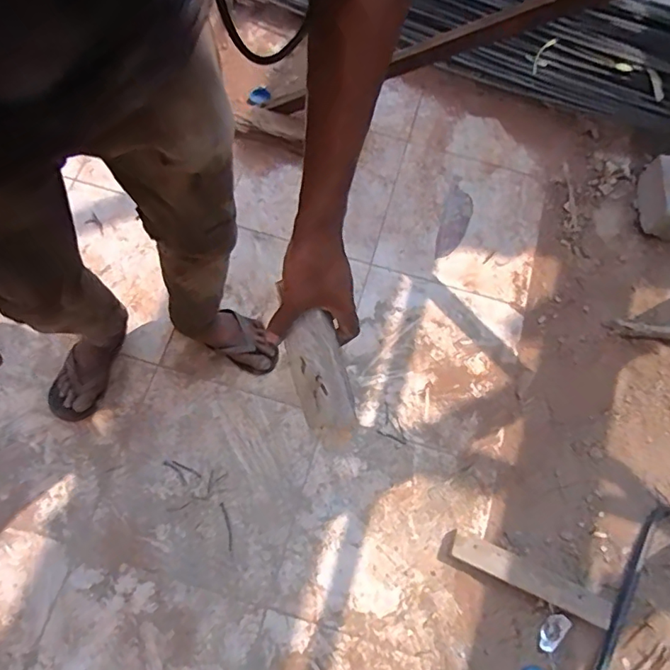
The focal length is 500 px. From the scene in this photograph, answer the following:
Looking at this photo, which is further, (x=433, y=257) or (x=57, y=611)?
(x=433, y=257)

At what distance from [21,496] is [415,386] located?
0.861 meters

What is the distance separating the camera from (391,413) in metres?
1.118

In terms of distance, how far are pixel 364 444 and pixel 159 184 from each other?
27.41 inches

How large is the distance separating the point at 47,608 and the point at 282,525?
0.466 m

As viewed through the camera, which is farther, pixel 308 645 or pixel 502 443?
pixel 502 443

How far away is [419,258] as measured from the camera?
123.3cm

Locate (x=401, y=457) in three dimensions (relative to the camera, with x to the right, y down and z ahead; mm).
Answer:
(144, 266, 1088)

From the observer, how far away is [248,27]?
1.417 metres

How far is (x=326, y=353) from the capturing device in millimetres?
515

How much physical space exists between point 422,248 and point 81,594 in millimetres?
1044

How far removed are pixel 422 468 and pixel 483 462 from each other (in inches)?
5.43

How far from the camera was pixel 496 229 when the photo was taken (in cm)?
127.1

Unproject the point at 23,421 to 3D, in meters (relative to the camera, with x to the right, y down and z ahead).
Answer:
(-0.675, 0.187, 1.085)

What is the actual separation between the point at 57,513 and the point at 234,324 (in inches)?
20.64

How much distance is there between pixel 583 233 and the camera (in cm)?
128.7

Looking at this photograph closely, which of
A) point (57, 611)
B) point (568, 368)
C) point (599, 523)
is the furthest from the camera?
point (568, 368)

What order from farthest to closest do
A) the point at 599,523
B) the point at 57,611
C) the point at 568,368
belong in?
the point at 568,368 → the point at 599,523 → the point at 57,611

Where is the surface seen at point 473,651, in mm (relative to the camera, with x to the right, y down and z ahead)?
(271, 618, 977)

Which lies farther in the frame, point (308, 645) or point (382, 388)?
point (382, 388)

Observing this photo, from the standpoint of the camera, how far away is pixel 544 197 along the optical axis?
131.0 centimetres

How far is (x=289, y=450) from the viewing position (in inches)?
42.61

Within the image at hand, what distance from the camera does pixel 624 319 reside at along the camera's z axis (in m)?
1.207
